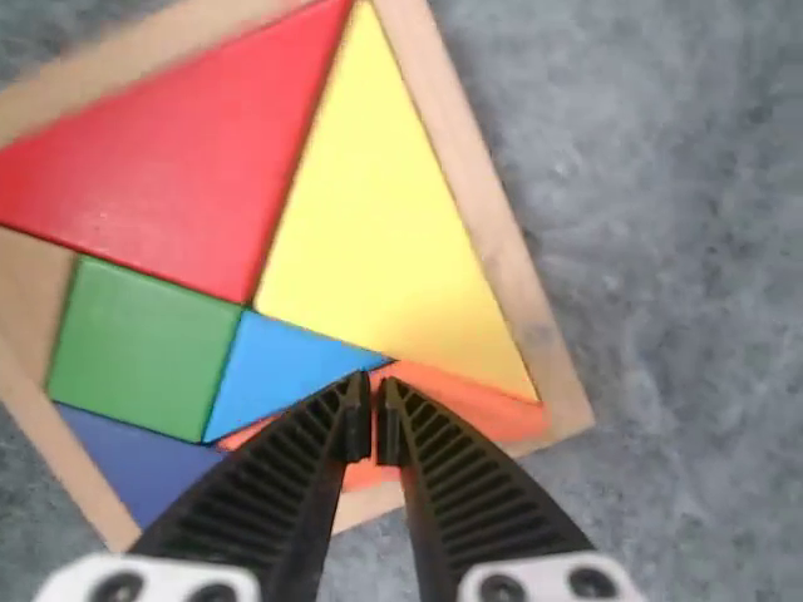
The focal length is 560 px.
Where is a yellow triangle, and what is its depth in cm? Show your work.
Location: (374, 269)
Endpoints: (263, 277), (452, 197)
Size in pixels = √((452 − 263)² + (277 − 197)²) = 205 px
True size ≈ 4.4 cm
Depth = focal length × true size / size in pixels = 560 × 4.4 / 205 = 12.0 cm
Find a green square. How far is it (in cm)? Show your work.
Location: (141, 354)
Endpoints: (62, 325), (220, 374)
Size in pixels = √((220 − 62)² + (374 − 325)²) = 165 px
True size ≈ 3.5 cm
Depth = focal length × true size / size in pixels = 560 × 3.5 / 165 = 11.9 cm
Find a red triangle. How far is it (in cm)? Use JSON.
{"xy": [163, 181], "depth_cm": 11.4}
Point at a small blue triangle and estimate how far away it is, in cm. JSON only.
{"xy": [282, 363], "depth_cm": 12.6}
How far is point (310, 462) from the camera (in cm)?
9.9
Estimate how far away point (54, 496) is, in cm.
14.5
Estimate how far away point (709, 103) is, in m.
0.124
